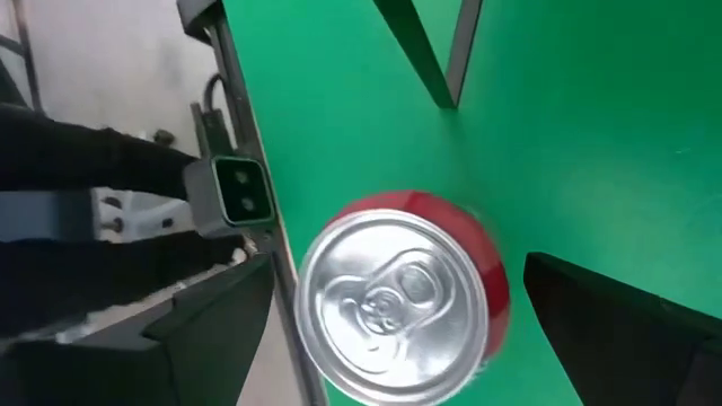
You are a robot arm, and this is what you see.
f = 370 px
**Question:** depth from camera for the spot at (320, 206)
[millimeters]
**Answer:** around 243 millimeters

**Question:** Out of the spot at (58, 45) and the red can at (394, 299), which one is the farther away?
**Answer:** the spot at (58, 45)

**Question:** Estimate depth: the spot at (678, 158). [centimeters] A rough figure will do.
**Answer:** around 17 centimeters

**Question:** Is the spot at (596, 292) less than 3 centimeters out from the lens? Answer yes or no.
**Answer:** no

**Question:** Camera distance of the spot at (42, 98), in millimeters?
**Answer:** around 1698 millimeters

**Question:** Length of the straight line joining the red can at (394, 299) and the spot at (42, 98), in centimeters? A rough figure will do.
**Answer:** around 227 centimeters

